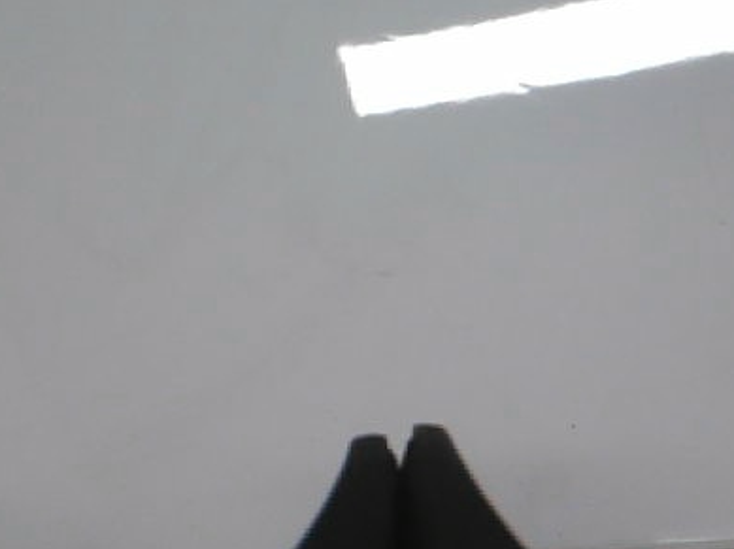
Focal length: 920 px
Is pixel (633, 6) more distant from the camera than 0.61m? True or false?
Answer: False
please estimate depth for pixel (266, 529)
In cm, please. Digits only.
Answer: 29.0
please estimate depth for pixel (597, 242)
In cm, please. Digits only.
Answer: 28.7
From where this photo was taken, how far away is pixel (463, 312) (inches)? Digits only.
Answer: 11.5
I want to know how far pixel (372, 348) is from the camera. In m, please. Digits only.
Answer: 0.295
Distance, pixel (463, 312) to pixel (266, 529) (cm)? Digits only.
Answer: 9.0
